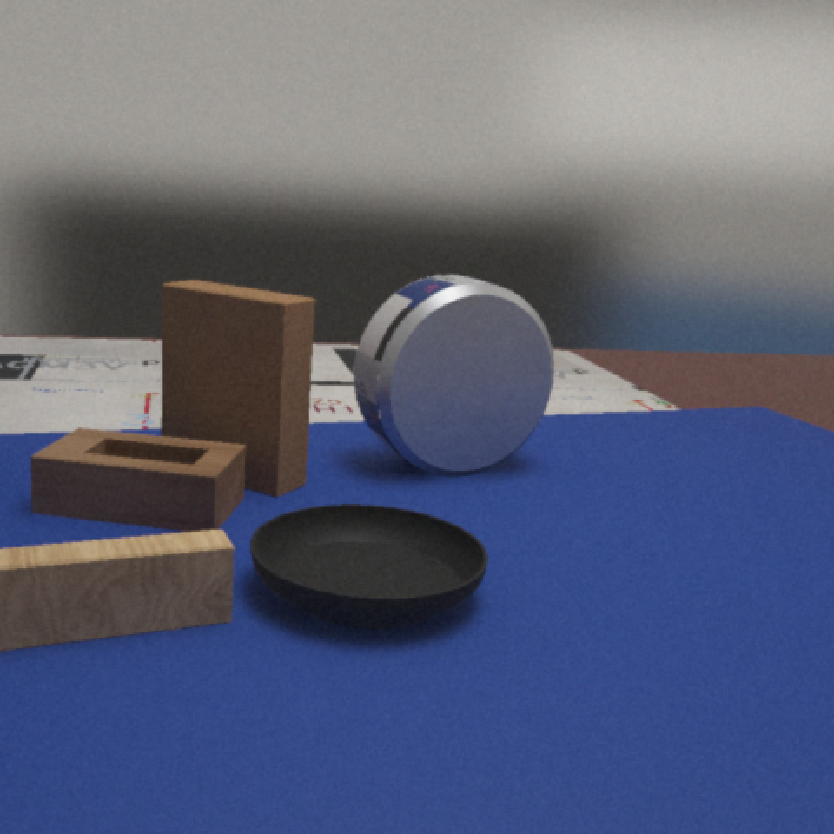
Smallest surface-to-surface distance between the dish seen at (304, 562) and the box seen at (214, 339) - 2 inches
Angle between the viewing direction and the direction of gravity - 75°
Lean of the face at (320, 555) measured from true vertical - 90°
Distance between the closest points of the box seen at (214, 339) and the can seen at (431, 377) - 1 inch
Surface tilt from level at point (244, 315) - 90°
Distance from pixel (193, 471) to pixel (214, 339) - 3 inches
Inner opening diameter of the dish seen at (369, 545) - 3 inches
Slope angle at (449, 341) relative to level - 90°
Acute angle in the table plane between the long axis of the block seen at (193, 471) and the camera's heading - 86°
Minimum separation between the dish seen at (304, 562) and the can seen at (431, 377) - 3 inches
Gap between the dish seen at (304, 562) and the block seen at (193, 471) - 1 inch
